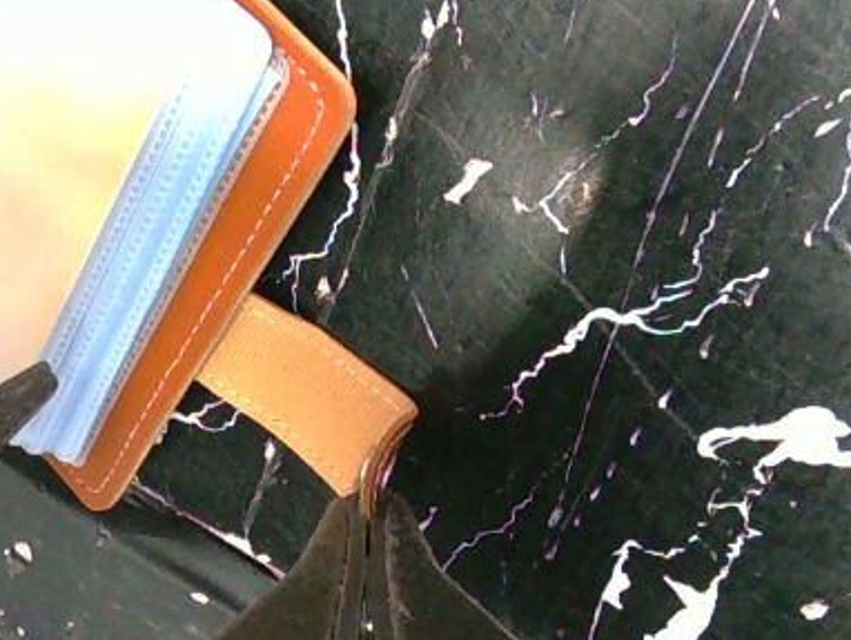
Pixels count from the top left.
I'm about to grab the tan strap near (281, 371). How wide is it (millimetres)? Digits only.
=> 21
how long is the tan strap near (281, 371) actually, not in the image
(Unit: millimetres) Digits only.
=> 36
